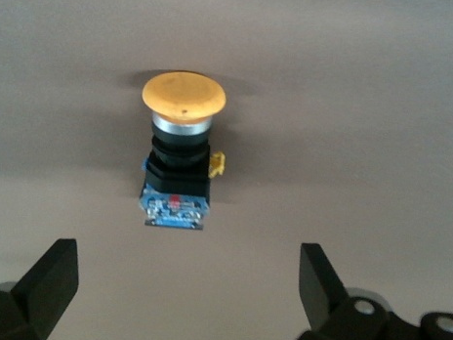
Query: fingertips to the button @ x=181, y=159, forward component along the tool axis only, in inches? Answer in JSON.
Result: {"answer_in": 0.9}
